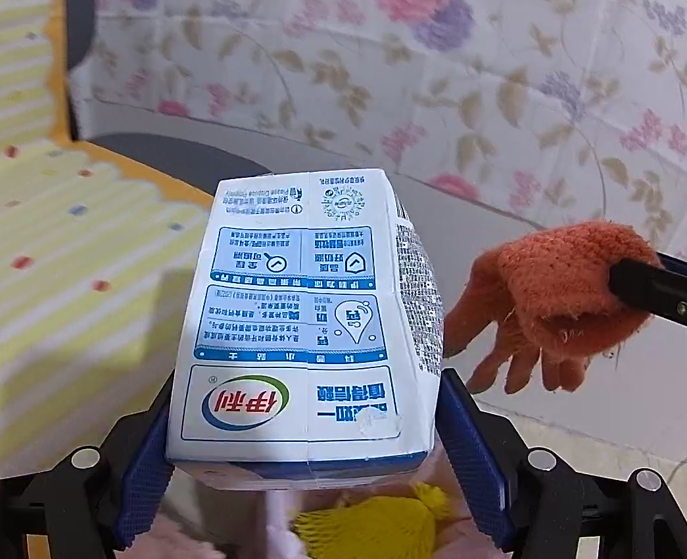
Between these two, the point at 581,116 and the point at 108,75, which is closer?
the point at 581,116

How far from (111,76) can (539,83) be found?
0.75m

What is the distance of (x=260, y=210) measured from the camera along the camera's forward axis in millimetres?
139

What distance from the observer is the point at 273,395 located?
0.10 m

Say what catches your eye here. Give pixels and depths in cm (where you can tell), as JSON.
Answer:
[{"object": "yellow foam fruit net", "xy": [371, 550]}, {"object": "blue-and-white milk carton", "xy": [306, 326], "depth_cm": 11.0}]

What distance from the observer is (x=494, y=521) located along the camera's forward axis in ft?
0.22

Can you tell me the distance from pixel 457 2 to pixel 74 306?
53.0 centimetres

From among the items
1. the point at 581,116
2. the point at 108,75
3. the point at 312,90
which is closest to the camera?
the point at 581,116

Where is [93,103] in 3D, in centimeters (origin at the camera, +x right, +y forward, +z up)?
(-51.8, 67.5, 37.2)

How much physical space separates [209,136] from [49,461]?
2.018 feet

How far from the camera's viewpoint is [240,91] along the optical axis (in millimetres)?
583

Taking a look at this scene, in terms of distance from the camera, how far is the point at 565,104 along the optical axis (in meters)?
0.45

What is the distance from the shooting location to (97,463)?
6.6cm

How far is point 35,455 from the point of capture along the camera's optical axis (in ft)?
0.45

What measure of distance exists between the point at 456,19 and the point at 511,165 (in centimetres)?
21.4

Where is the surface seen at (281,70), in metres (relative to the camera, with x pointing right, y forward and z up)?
(-0.088, 0.544, 0.312)

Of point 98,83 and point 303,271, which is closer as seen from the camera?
point 303,271

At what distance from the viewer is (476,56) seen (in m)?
0.45
